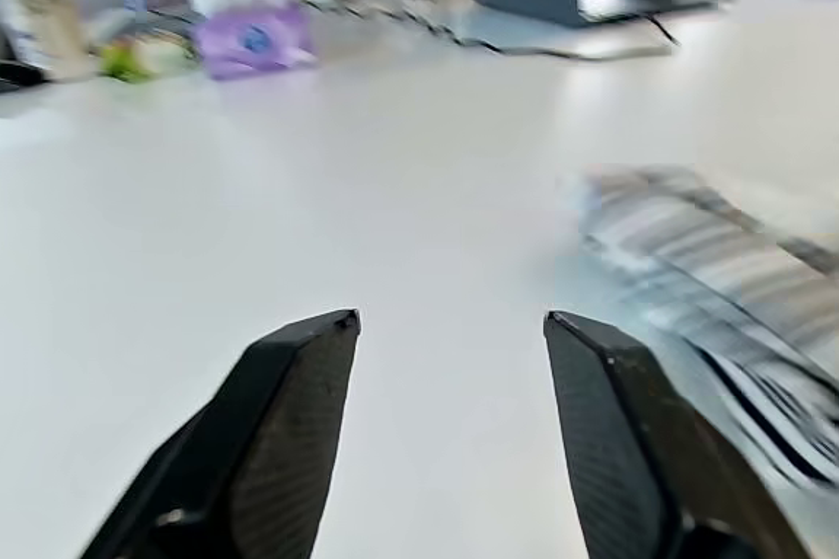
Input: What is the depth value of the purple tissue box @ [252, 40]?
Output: Approximately 49.5 cm.
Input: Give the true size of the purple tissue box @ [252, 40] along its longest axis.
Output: Approximately 12.5 cm.
